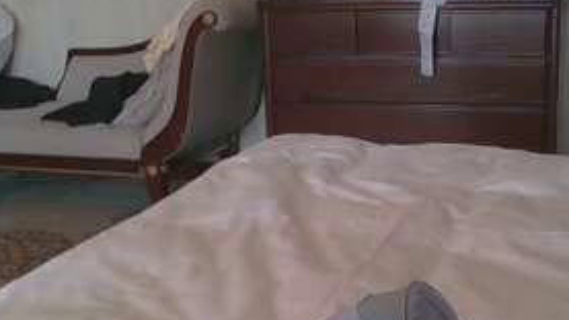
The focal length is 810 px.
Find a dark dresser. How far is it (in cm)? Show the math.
Location: (342, 54)
Endpoints: (268, 65), (557, 75)
Size in the image = √((557 − 268)² + (75 − 65)²) = 289 px
Physical size ≈ 113.8 cm
Distance = focal length × physical size ÷ size in the image = 810 × 113.8 ÷ 289 = 319.0 cm
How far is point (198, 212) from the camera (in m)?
1.236
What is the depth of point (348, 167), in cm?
151.8
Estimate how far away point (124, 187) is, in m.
3.846
